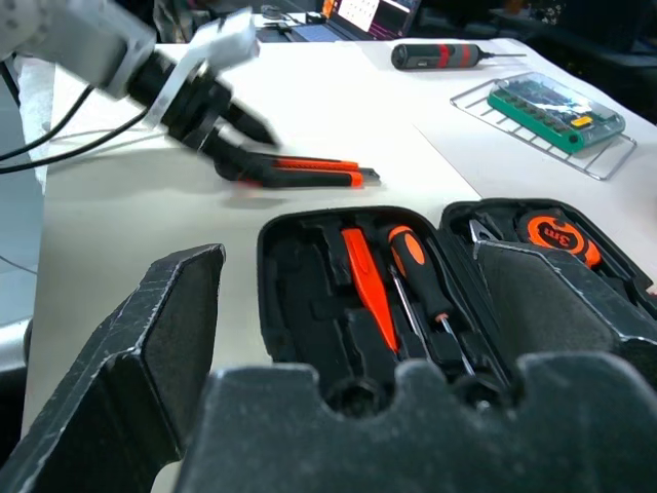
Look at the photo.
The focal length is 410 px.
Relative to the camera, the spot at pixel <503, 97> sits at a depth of 52 cm.
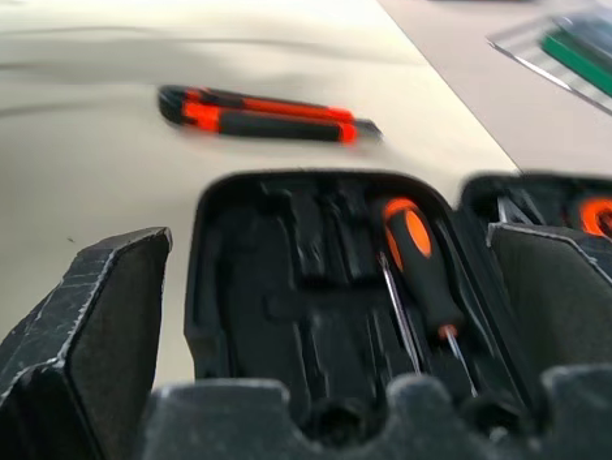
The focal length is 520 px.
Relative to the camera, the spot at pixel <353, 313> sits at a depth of 24 cm.
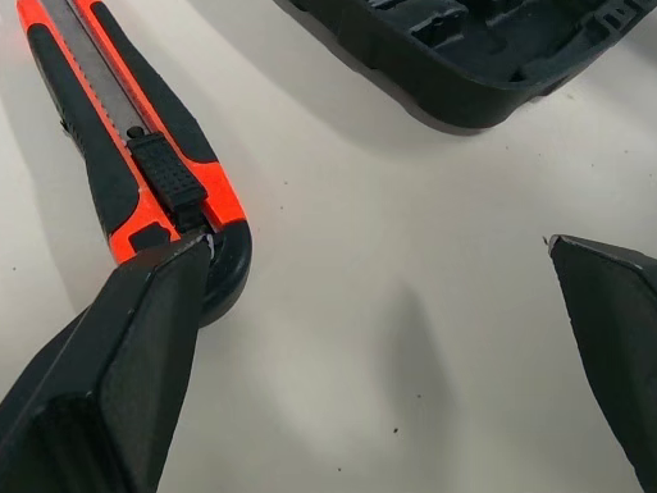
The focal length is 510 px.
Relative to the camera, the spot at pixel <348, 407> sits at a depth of 13 cm.
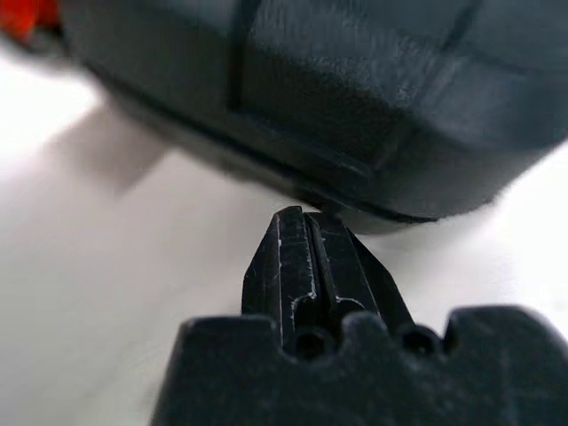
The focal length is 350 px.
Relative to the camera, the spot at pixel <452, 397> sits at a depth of 4 cm.
